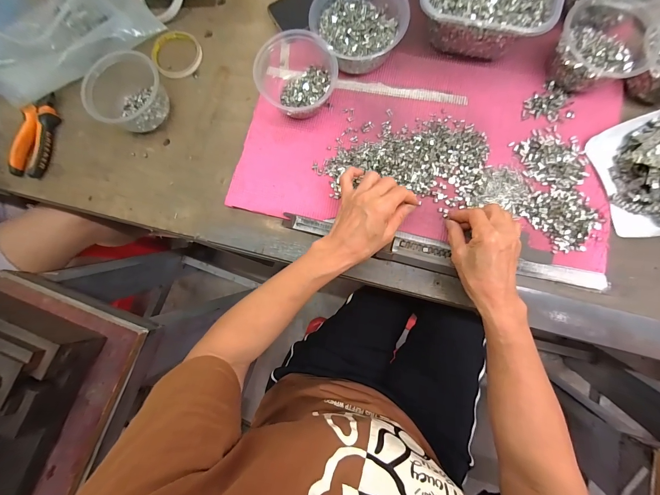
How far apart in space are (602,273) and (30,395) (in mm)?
757

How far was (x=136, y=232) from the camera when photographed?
2.645 feet

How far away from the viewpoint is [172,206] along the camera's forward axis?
0.44 m

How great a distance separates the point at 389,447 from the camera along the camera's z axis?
0.31m

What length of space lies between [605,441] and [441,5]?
27.41 inches

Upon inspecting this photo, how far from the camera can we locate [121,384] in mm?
443

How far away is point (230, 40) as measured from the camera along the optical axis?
0.48m

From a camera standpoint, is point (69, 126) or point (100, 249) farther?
point (100, 249)

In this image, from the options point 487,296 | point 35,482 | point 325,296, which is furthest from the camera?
point 325,296

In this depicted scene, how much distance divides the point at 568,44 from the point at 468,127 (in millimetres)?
147

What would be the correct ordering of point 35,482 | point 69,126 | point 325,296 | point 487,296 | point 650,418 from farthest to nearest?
point 325,296 → point 650,418 → point 69,126 → point 35,482 → point 487,296

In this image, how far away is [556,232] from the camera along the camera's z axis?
37.4 centimetres

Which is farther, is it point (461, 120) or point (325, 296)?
point (325, 296)

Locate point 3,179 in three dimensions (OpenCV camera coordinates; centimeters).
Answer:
(-52.8, -10.9, 45.6)

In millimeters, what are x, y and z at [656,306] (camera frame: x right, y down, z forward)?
(420, 76, 363)

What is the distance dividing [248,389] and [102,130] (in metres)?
0.82

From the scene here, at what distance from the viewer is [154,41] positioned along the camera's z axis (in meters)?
0.48

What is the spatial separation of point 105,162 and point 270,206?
295 millimetres

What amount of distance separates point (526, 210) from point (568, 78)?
189 mm

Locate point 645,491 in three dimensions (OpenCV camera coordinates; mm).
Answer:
(426, 330, 381)

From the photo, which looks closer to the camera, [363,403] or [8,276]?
[363,403]

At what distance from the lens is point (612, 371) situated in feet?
2.55

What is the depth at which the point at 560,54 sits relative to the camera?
1.239 feet
